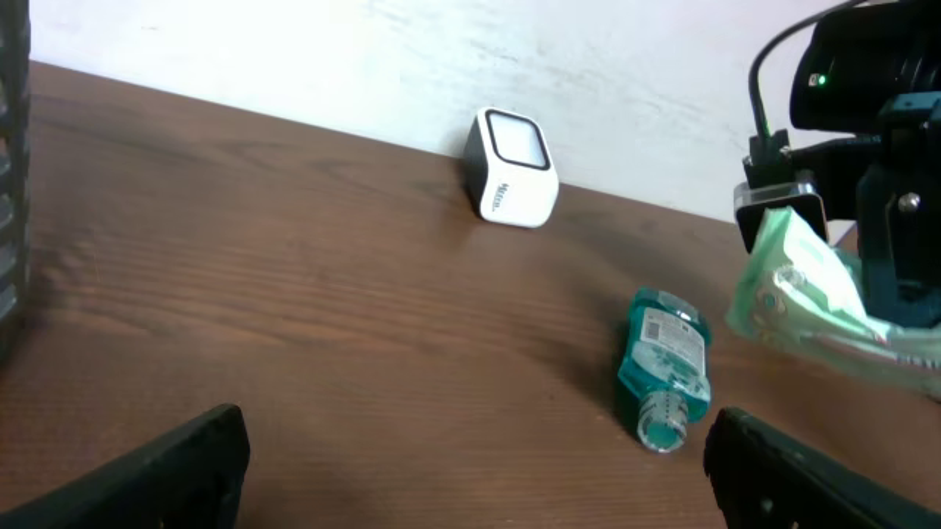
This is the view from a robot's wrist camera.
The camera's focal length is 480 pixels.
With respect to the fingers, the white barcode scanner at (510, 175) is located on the right.
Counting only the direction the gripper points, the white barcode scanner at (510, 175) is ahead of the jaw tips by 40.9 cm.
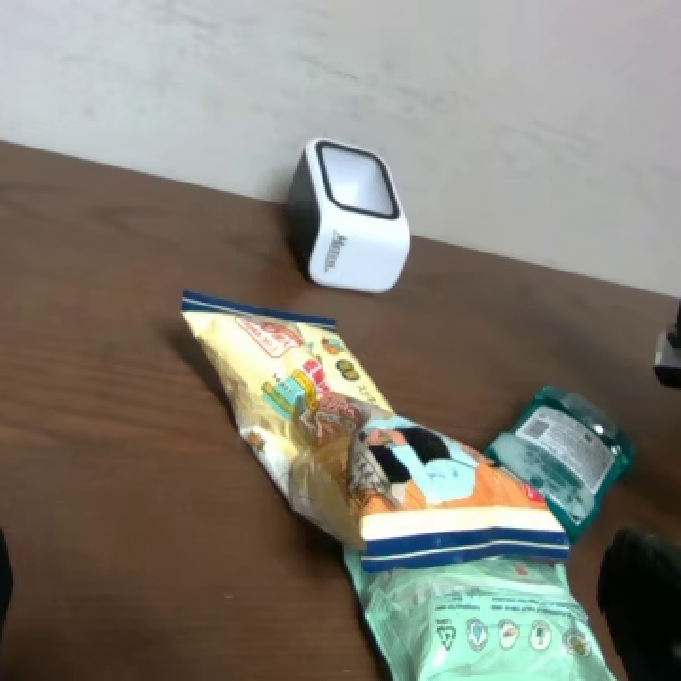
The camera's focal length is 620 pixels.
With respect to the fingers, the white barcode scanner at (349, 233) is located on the right.
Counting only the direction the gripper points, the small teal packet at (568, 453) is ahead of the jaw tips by 23.9 cm.
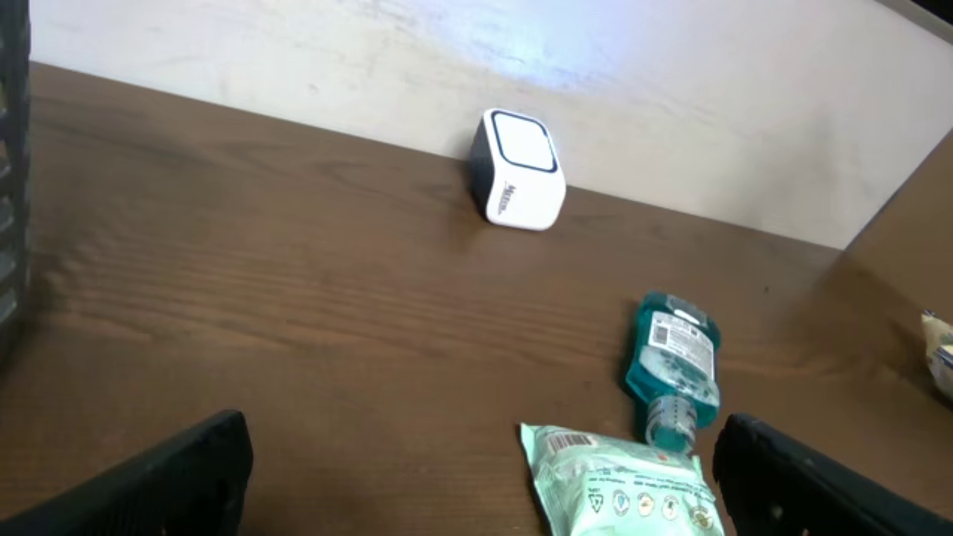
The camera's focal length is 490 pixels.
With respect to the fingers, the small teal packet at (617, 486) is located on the right.
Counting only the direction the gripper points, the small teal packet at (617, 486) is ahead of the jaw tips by 11.3 cm.
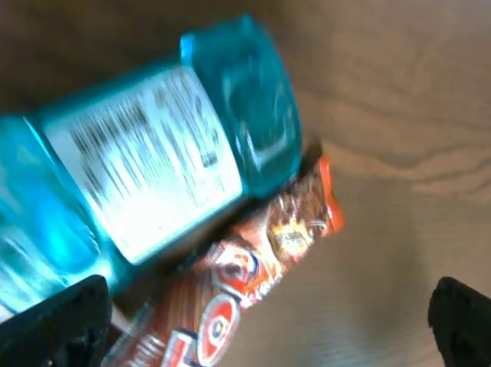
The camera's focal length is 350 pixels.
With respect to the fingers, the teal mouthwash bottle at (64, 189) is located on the left.
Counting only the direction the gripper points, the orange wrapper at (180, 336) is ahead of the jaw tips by 3.5 cm.
